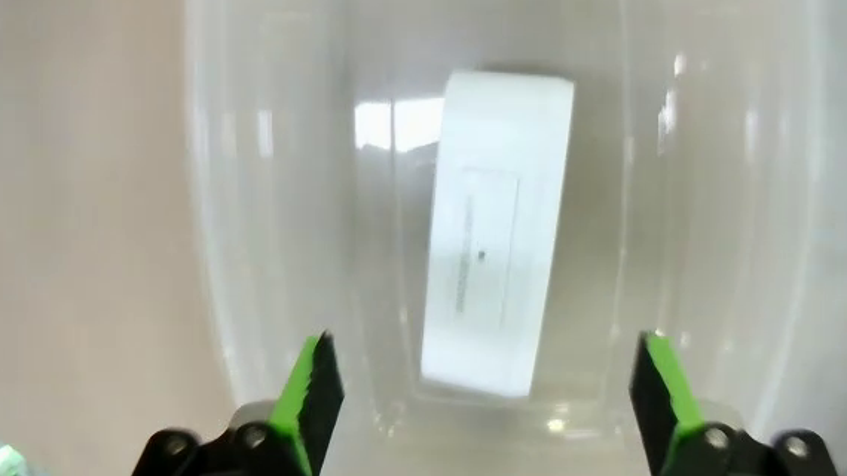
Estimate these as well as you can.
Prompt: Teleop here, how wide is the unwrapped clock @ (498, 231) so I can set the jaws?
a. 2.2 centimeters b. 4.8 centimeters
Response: b. 4.8 centimeters

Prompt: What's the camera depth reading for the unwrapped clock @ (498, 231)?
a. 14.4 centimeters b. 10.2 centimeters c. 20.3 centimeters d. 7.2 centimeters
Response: c. 20.3 centimeters

